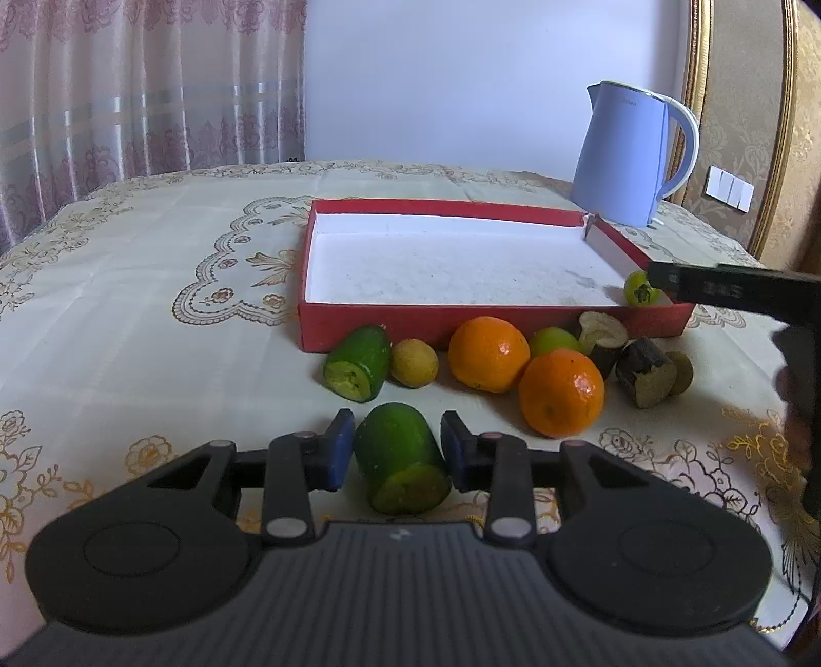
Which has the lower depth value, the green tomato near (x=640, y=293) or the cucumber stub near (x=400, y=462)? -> cucumber stub
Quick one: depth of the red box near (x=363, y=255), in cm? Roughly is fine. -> 32
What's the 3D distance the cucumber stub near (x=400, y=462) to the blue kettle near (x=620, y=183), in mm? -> 569
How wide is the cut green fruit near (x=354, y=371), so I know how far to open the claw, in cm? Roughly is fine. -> 3
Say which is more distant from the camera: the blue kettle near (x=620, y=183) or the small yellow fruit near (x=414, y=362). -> blue kettle
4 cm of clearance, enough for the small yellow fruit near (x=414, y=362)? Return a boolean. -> True
